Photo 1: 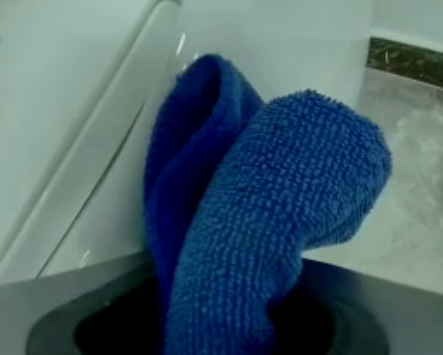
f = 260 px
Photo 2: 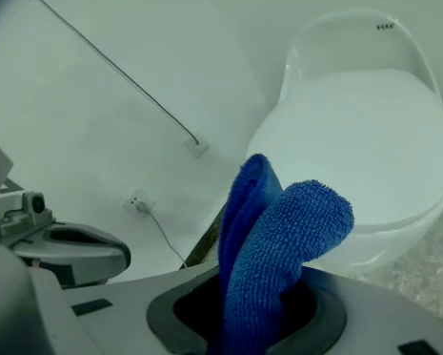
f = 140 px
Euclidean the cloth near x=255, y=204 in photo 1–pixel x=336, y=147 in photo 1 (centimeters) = 2.8
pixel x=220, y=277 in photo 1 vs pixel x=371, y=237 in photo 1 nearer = pixel x=220, y=277 in photo 1
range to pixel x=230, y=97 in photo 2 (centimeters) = 76.0
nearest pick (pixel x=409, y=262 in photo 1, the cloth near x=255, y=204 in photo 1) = cloth near x=255, y=204 in photo 1
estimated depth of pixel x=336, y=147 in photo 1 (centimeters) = 7.0
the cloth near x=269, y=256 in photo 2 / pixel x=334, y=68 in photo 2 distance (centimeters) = 50.5
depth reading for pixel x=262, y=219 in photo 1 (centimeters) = 6.8
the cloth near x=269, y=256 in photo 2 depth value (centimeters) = 5.6
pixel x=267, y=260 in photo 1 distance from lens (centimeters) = 6.7
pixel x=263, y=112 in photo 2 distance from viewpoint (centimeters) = 91.4
